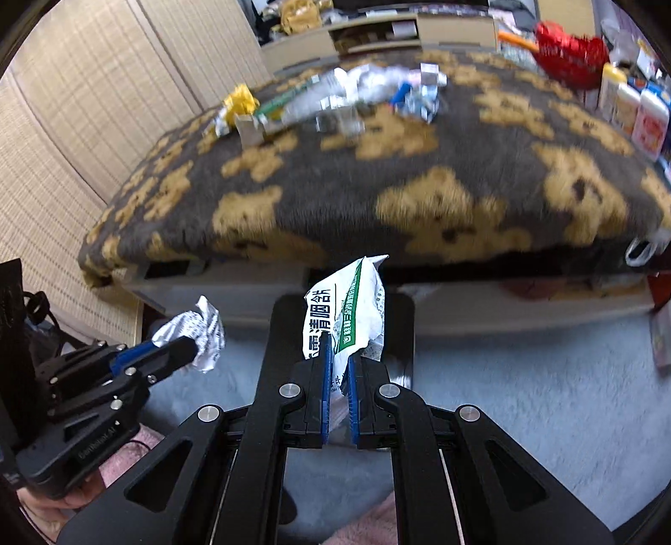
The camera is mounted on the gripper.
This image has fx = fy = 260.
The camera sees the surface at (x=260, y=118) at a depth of 26.6 cm.
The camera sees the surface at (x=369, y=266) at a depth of 15.7 cm.
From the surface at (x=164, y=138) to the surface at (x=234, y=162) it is 60.2 cm.
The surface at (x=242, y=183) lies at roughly 26.1 cm from the camera.
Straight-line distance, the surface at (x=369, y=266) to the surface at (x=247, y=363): 53.7 cm.
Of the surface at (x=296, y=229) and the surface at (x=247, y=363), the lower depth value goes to the surface at (x=296, y=229).
